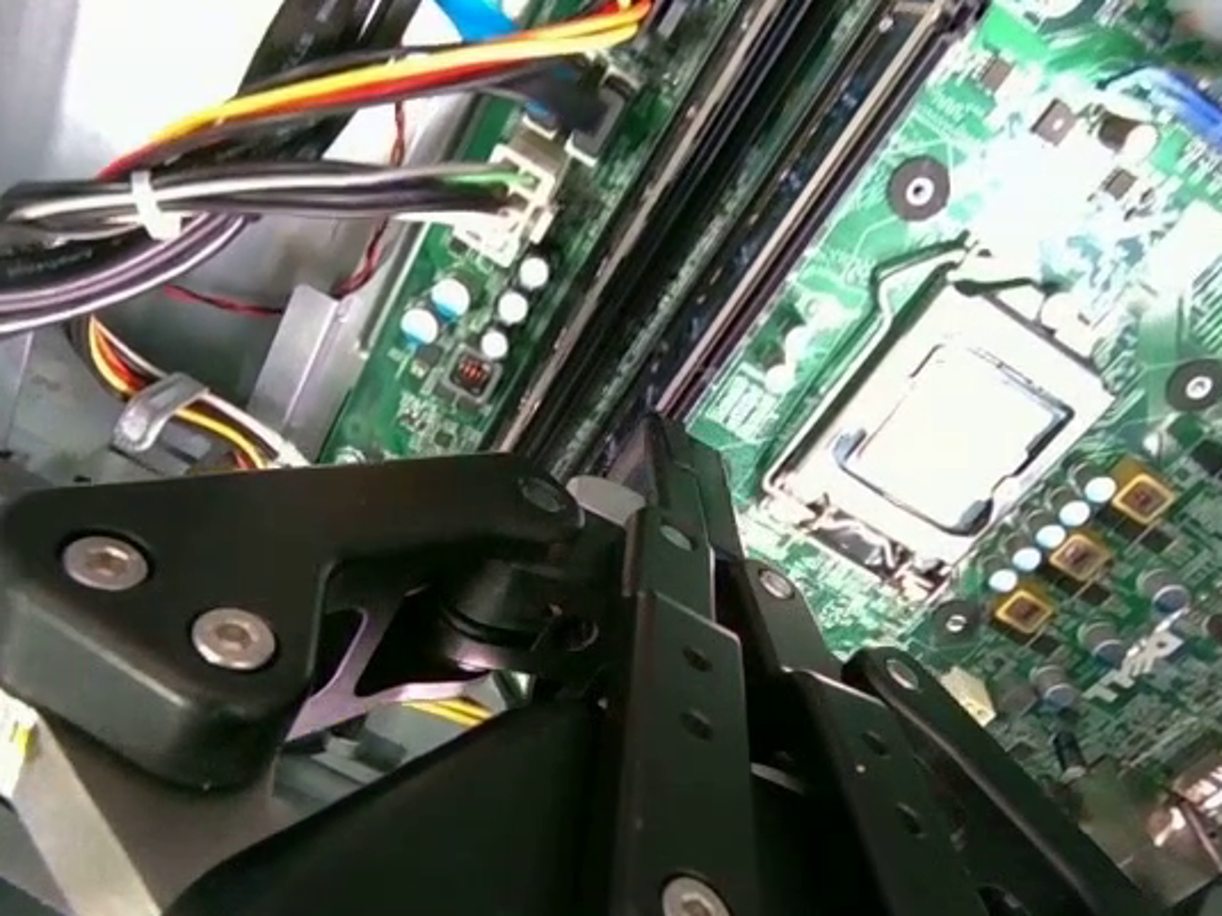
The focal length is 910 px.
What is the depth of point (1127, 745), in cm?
24.3
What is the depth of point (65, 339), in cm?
19.1
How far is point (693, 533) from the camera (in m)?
0.126
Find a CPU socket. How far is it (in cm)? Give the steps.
Location: (965, 405)
Endpoints: (835, 549), (1037, 325)
Size in pixels = √((1037 − 835)² + (549 − 325)²) = 302 px
Physical size ≈ 6.6 cm
Depth = focal length × physical size ÷ size in pixels = 910 × 6.6 ÷ 302 = 19.9 cm
